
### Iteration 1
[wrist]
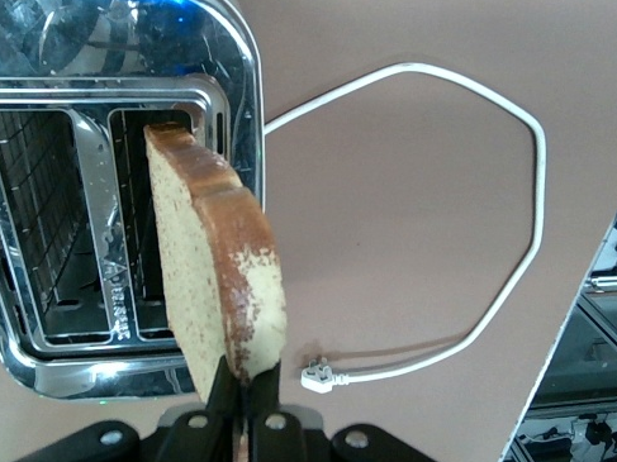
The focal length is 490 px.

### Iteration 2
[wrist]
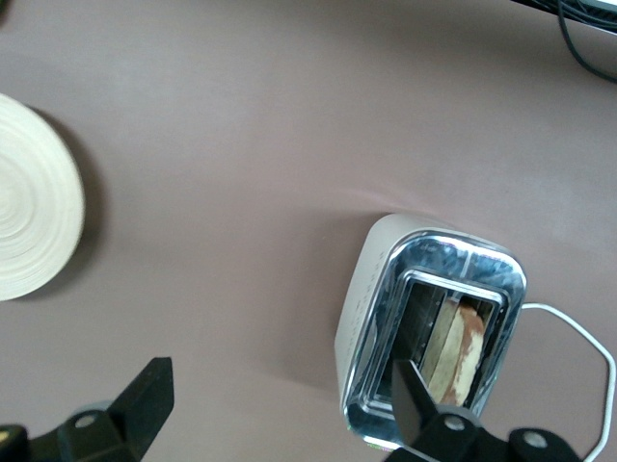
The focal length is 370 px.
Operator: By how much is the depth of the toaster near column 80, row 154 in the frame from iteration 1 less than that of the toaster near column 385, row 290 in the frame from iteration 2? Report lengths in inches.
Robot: 6.5 in
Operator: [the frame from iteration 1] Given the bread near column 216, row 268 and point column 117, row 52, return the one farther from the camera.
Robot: point column 117, row 52
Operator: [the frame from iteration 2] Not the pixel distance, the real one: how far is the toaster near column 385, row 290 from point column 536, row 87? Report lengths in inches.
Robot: approx. 15.0 in
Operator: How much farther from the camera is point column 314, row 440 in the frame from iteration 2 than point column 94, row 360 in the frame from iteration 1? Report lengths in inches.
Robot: 12.6 in
